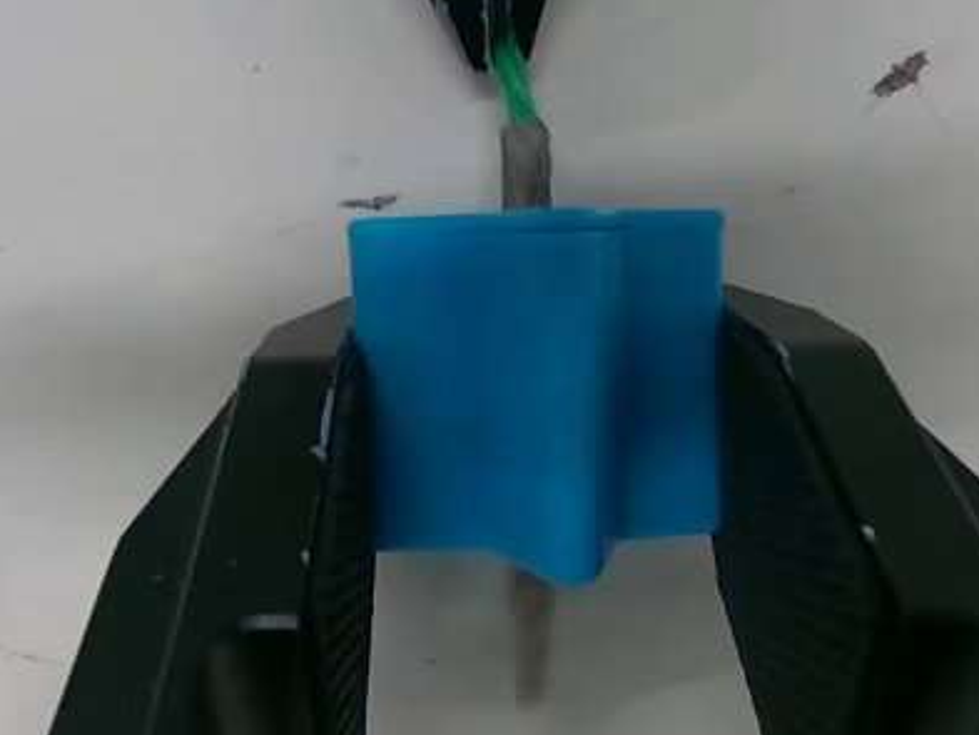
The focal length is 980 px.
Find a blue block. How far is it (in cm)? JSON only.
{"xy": [539, 345], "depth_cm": 7.9}
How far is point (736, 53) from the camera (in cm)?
10.5
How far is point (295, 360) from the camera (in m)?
0.077
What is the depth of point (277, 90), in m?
0.104
